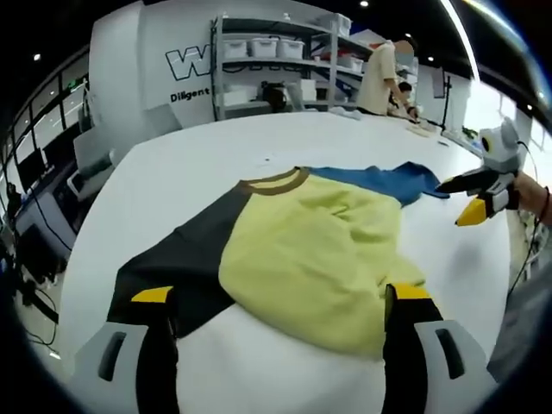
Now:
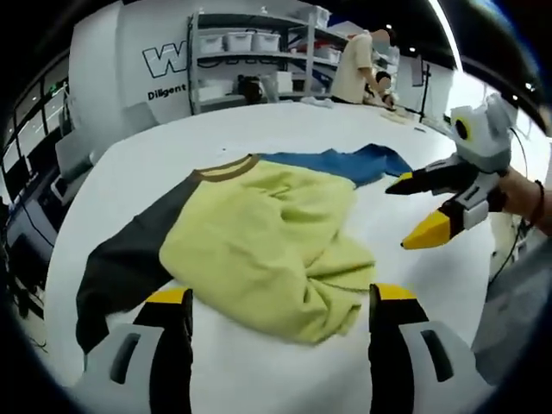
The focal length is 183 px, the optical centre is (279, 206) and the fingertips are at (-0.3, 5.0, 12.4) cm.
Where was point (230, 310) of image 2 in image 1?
[300, 332]
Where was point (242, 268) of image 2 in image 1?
[318, 291]
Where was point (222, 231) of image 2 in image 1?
[293, 253]
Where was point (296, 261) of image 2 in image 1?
[370, 282]
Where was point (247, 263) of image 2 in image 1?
[323, 286]
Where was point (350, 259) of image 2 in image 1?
[407, 277]
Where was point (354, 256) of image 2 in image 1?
[410, 275]
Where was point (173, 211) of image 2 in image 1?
[224, 225]
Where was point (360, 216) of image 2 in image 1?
[409, 235]
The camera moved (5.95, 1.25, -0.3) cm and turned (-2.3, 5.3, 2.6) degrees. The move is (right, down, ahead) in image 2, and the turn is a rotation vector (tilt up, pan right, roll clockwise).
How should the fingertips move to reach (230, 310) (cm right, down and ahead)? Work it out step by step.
Same point in image 1: (300, 332)
Lens distortion: too large to triangulate
Estimated depth ≈ 13.8 cm
Right of the camera ≈ -4.3 cm
Down from the camera ≈ 9.0 cm
From the fingertips = (right, down, depth) - fingertips = (-4.3, 9.0, 13.8) - (-0.3, 5.0, 12.4) = (-4.0, 4.0, 1.4) cm
If I closed now, would that point be between the fingertips? no
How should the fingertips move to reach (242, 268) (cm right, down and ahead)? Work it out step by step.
Same point in image 1: (318, 291)
Lens distortion: too large to triangulate
Estimated depth ≈ 15.2 cm
Right of the camera ≈ -3.2 cm
Down from the camera ≈ 5.4 cm
From the fingertips = (right, down, depth) - fingertips = (-3.2, 5.4, 15.2) - (-0.3, 5.0, 12.4) = (-2.9, 0.4, 2.8) cm
If I closed now, would that point be between the fingertips? no
